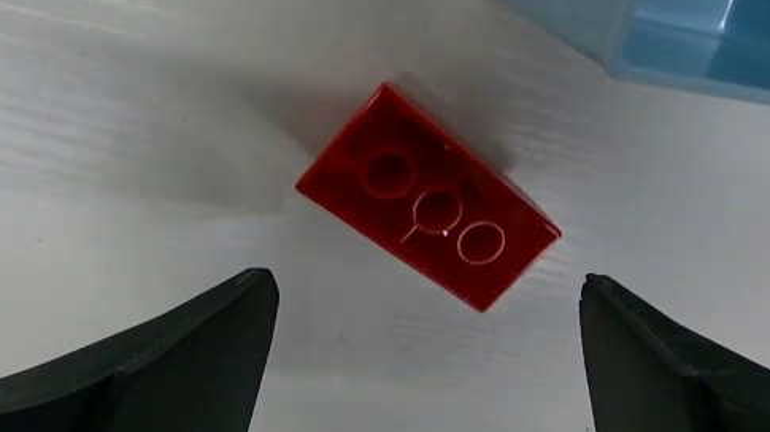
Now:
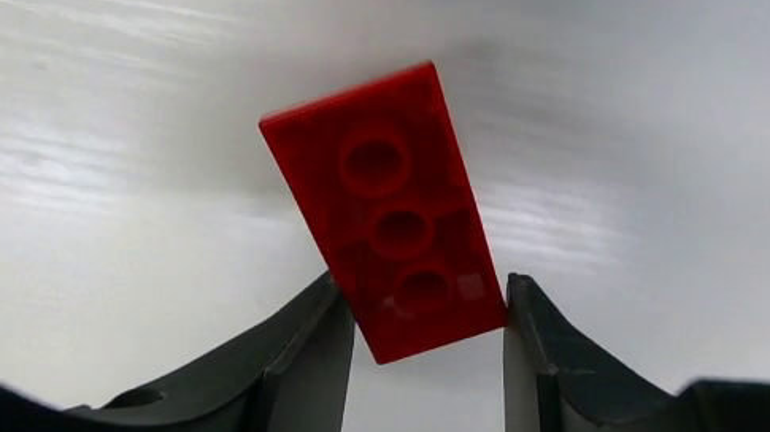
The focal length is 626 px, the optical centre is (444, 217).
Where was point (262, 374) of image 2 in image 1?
on the gripper
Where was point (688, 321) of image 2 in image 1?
hidden
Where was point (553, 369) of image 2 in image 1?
on the gripper
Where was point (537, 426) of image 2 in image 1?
on the gripper
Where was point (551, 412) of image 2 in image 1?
on the gripper
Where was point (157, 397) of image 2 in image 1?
on the gripper
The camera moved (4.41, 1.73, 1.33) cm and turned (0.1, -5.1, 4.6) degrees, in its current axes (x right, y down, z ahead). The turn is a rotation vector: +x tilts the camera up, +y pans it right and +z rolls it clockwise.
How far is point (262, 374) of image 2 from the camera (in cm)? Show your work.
Match in image 1: it moves with the camera, so can't triangulate
Estimated depth ≈ 8.6 cm
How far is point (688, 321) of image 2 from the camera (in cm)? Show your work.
Match in image 1: hidden, so can't triangulate
Estimated depth ≈ 21.8 cm
